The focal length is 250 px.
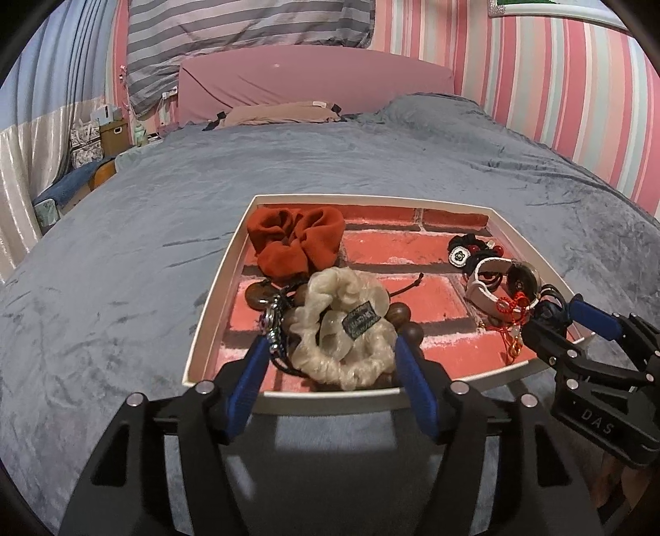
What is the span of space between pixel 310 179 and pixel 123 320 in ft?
1.194

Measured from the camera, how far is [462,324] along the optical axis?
185 millimetres

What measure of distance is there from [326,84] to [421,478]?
179.8cm

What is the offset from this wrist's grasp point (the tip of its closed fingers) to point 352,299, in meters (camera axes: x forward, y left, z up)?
(0.021, -0.013, 0.017)

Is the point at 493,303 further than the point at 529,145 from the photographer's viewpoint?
No

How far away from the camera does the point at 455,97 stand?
4.163 feet

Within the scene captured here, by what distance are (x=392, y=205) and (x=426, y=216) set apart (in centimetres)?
5.1

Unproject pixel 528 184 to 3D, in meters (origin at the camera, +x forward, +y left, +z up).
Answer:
(0.478, -0.505, 0.219)

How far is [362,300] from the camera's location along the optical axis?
6.19 inches

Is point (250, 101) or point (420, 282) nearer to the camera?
point (420, 282)

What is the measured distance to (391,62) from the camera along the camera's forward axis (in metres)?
1.288

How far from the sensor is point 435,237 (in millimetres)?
292

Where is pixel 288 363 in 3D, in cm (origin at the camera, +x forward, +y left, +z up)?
(14.8, 2.6, -5.7)

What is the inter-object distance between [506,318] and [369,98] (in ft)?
5.567

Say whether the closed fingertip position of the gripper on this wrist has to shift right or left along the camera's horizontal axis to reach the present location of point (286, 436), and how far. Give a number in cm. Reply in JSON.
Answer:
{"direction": "left", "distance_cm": 2.4}

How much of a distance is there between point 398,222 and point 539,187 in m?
0.483

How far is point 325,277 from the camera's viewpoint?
13.1 centimetres

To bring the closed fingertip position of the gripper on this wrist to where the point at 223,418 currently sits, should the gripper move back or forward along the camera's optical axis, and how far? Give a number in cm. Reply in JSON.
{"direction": "back", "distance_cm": 6.9}

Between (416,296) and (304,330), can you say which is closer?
(304,330)

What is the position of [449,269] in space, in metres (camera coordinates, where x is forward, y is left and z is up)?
(0.243, -0.122, 0.002)

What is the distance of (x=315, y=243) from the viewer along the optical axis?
0.639 feet

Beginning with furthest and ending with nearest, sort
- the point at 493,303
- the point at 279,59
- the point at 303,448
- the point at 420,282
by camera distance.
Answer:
the point at 279,59
the point at 420,282
the point at 493,303
the point at 303,448

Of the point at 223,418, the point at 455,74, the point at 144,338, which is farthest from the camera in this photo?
the point at 455,74

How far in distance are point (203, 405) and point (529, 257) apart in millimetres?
336

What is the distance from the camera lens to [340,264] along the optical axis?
240 millimetres

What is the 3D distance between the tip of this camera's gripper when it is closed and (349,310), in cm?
2.7

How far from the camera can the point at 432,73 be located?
1.342 metres
